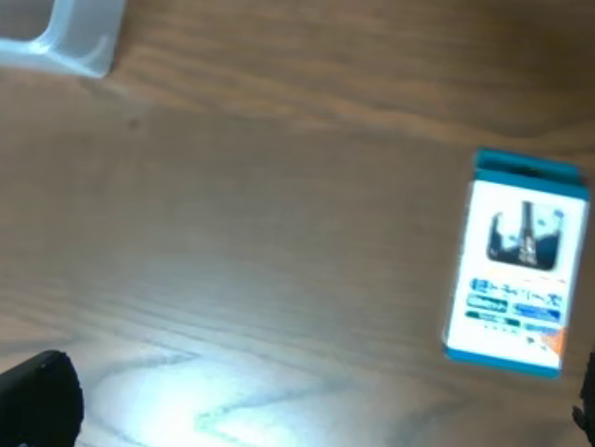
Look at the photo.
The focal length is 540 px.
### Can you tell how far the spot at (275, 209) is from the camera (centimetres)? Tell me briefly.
It's roughly 39.7 cm from the lens.

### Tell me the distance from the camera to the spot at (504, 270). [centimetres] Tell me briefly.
35.9 cm, roughly.

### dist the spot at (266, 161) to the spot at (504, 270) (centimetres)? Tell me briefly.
18.5 cm

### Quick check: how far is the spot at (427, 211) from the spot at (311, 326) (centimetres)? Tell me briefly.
My estimate is 11.9 cm.

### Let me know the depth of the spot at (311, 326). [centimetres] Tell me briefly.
39.3 cm.

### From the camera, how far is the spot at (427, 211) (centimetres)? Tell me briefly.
38.7 cm or so.

